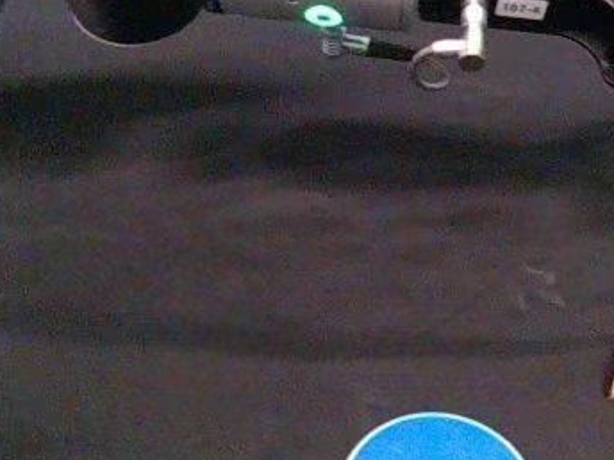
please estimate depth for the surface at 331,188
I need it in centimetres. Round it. 38
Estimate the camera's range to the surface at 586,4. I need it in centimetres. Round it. 25
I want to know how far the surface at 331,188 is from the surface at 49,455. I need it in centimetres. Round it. 19
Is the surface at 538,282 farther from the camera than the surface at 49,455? yep
